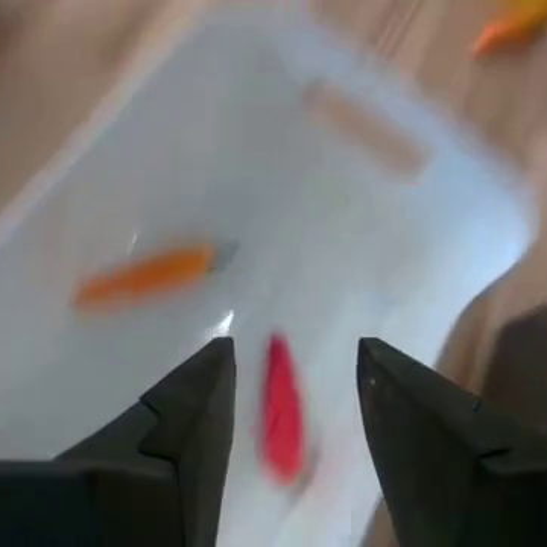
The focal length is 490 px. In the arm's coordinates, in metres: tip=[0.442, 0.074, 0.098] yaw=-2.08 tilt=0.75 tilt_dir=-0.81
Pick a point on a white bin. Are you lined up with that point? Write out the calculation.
White bin: pixel (373, 242)
Where the gripper would land if lowered straight down: (214, 408)
Gap right in the image ≈ 0.078 m
Gap up in the image ≈ 0.084 m
Image right, in the arm's axes = (cos(yaw), sin(yaw)) = (cos(-2.08), sin(-2.08)) = (-0.487, -0.873)
Image up, in the arm's axes = (-sin(yaw), cos(yaw)) = (0.873, -0.487)
Move = gap right × image right + gap up × image up = 0.078 × (-0.487, -0.873) + 0.084 × (0.873, -0.487) = (0.035, -0.109) m
Goal = tip + move = (0.442, 0.074) + (0.035, -0.109) = (0.477, -0.035) m
Length of the move = √(0.035² + (-0.109)²) = 0.114 m
Lined up (within 0.02 m)? 0.114 ≥ 0.02, so no
